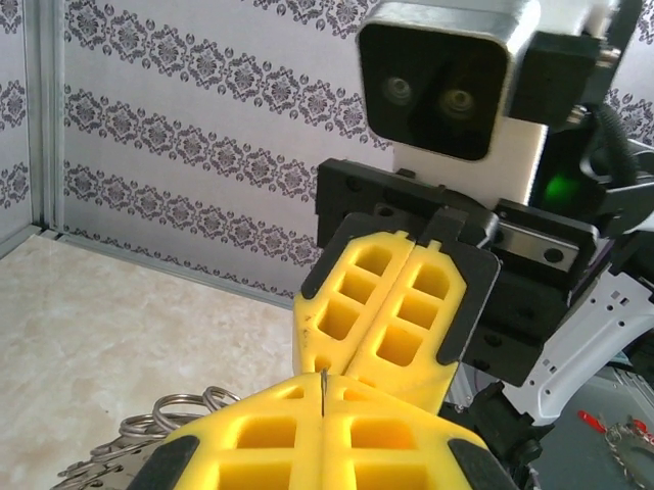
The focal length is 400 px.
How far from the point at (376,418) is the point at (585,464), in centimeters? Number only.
77.2

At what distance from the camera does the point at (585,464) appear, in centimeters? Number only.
63.9

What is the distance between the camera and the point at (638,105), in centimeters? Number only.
62.4

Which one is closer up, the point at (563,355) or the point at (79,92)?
point at (563,355)

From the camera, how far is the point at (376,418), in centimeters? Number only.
7.2

